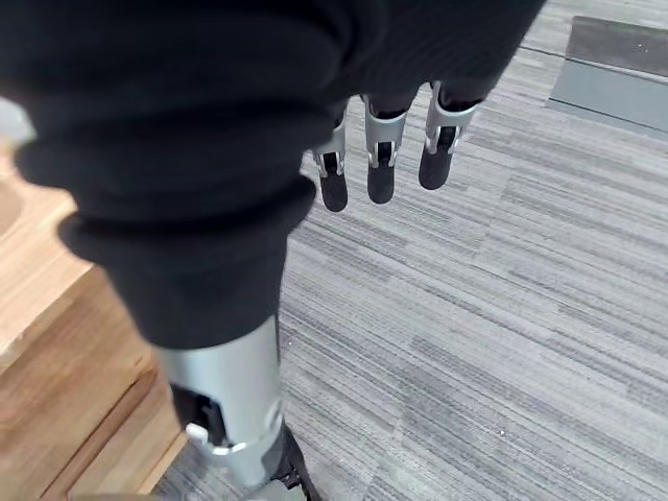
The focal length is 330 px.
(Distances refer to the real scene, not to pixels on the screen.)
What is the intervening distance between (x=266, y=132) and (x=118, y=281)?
0.081m

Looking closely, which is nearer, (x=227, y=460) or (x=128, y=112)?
(x=128, y=112)

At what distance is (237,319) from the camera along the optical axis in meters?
0.147

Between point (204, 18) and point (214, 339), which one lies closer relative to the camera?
point (204, 18)

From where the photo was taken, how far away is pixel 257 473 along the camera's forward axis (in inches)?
9.48

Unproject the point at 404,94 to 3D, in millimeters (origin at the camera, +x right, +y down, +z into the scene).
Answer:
(42, -85, 163)

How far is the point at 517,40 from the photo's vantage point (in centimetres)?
11.6

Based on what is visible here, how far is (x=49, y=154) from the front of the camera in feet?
0.318

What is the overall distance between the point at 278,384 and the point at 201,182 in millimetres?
143

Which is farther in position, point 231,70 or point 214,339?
point 214,339

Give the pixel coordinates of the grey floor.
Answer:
(544, 313)

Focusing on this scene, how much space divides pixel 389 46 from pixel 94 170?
0.099 m

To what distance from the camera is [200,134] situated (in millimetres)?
94

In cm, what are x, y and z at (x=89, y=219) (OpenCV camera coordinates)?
(-8.0, -1.6, 11.5)

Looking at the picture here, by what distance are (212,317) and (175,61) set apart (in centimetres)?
9.5

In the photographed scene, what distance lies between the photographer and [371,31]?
99 mm

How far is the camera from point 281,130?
0.103m

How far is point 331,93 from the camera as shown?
0.370 feet
